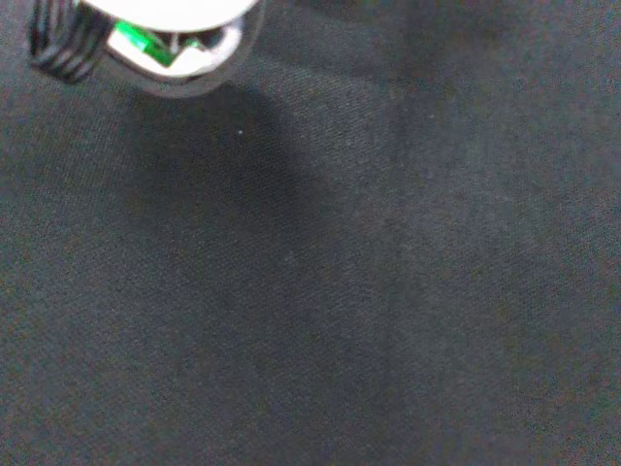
Question: Need to know if pixel (562, 398) is further from the camera than pixel (369, 56).
1. No
2. Yes
Answer: 1

Question: Pixel (369, 56) and pixel (520, 434): distance?
1. 0.191 m
2. 0.091 m
Answer: 2

Question: I want to know how far pixel (266, 62) is from the camera.
1. 0.140 m
2. 0.237 m
3. 0.404 m
Answer: 1

Question: From where this photo was taken, how far away is pixel (385, 178)?
1. 0.132 m
2. 0.029 m
3. 0.048 m
4. 0.080 m
Answer: 1

